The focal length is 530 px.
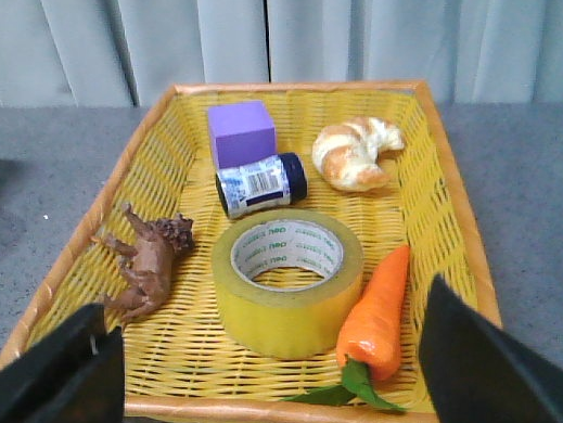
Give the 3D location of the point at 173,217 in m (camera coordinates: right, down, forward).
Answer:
(-0.094, 0.005, 0.460)

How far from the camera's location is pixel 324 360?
14.58 inches

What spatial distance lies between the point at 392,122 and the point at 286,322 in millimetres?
283

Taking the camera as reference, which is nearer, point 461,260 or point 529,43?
point 461,260

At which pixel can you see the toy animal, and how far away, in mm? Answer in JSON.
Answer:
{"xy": [146, 258], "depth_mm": 415}

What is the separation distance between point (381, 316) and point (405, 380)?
0.04 m

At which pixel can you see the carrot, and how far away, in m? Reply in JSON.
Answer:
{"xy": [379, 313], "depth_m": 0.354}

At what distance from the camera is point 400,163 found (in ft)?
1.75

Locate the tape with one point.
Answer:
(288, 285)

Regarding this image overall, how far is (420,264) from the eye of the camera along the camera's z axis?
426mm

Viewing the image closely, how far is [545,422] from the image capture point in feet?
0.24

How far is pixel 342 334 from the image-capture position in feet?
1.13

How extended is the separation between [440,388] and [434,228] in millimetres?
332

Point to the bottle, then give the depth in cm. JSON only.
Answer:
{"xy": [260, 186], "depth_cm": 47.9}

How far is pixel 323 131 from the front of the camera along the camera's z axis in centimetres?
52.8

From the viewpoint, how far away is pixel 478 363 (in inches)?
3.58

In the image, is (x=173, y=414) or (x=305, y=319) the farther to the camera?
(x=305, y=319)

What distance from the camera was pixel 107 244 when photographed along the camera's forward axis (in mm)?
416

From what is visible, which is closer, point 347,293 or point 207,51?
point 347,293

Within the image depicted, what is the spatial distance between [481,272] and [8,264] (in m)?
0.40

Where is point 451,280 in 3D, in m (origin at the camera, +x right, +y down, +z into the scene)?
(0.116, 0.047, 0.375)

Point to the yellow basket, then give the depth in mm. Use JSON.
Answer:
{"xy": [456, 258], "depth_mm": 379}
